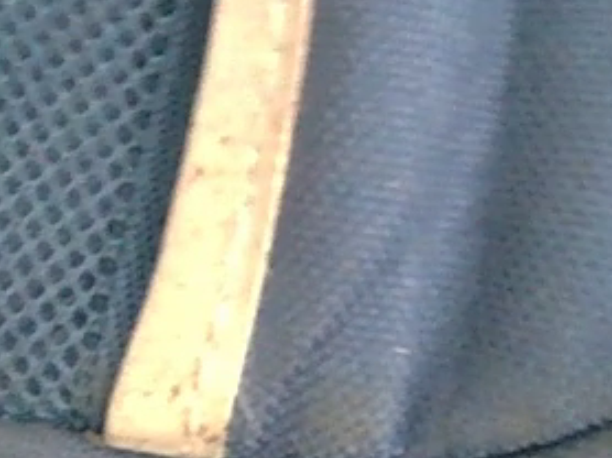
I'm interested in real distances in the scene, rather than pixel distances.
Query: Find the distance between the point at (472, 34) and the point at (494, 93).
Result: 0.2 in
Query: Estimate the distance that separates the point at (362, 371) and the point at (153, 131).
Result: 1.0 in
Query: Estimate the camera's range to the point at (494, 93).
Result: 2.8 in
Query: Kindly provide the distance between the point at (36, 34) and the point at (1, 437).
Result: 1.3 in
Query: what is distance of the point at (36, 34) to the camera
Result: 2.7 in
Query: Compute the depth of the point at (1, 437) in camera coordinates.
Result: 2.6 in
